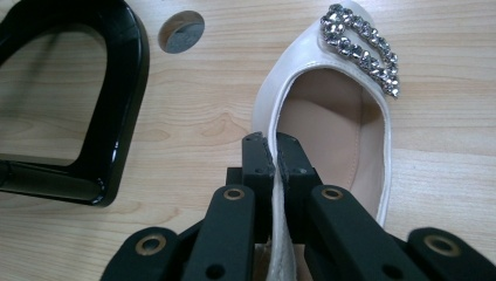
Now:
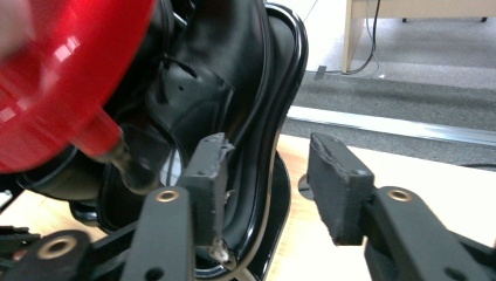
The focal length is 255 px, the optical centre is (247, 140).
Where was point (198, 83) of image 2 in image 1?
out of view
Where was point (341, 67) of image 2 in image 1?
out of view
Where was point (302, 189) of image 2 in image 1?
[166, 43]
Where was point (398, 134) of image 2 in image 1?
out of view
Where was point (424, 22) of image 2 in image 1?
out of view
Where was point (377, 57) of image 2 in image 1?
out of view
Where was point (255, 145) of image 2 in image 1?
out of view
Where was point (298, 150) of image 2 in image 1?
out of view
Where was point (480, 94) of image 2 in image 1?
out of view
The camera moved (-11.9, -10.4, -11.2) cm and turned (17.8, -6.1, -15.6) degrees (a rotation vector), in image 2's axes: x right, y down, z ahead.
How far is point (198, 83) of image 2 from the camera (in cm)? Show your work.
In image 1: out of view, so can't triangulate
Depth by eye: about 20.9 cm
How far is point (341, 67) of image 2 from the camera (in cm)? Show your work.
In image 1: out of view, so can't triangulate
Depth by eye: about 156.4 cm
